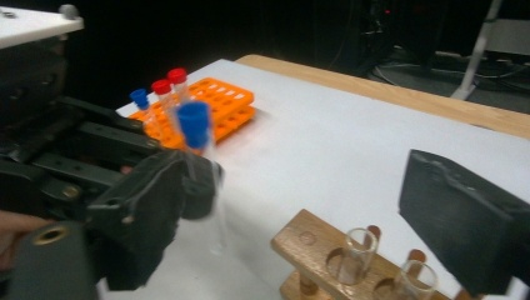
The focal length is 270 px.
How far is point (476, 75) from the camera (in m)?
1.621
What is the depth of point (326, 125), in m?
0.410
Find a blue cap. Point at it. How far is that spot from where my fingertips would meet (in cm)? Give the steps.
Where the fingertips would meet: at (286, 165), depth ~ 11.2 cm
Blue cap: at (194, 110), depth ~ 12.7 cm
Ahead = object depth - fingertip depth = 12.7 - 11.2 = 1.5 cm
Right of the fingertips ~ -4.2 cm
Down from the fingertips ~ -2.5 cm
Distance = sqrt(ahead**2 + right**2 + down**2) = sqrt(1.5**2 + (-4.2)**2 + (-2.5)**2) = 5.1 cm
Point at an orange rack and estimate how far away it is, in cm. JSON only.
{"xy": [229, 99], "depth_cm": 41.4}
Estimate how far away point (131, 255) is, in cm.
6.2
